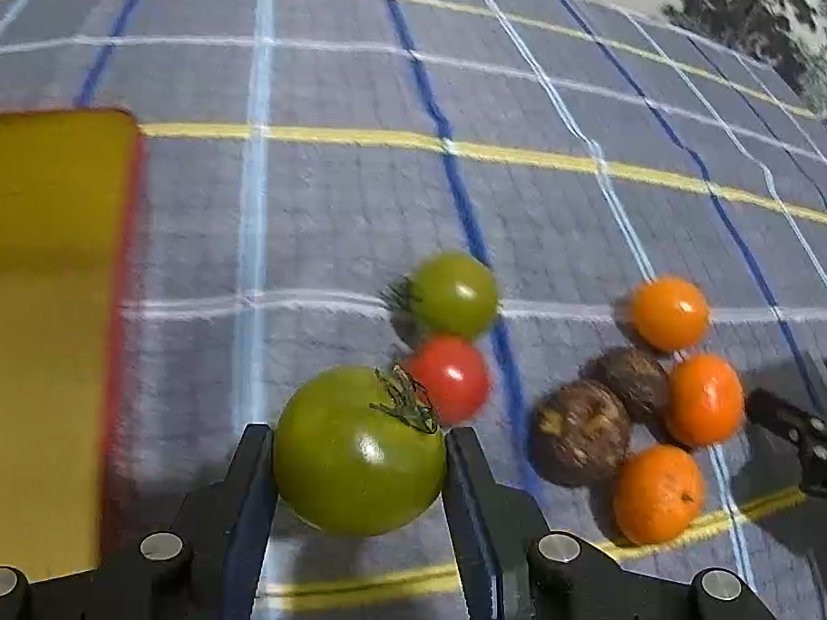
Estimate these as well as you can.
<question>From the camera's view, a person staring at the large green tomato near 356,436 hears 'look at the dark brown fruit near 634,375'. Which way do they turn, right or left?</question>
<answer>right</answer>
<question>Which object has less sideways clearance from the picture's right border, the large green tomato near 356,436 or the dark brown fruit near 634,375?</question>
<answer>the dark brown fruit</answer>
